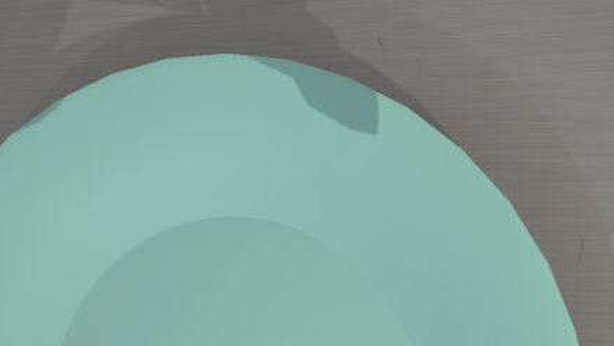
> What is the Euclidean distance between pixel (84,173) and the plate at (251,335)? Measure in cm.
8.0 cm
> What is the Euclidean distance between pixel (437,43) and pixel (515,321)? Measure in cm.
9.4 cm
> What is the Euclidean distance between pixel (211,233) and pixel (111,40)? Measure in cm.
8.2 cm
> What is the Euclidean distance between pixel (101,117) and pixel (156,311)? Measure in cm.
6.8 cm
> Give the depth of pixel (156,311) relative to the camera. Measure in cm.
28.7 cm
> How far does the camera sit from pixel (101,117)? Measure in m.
0.282 m
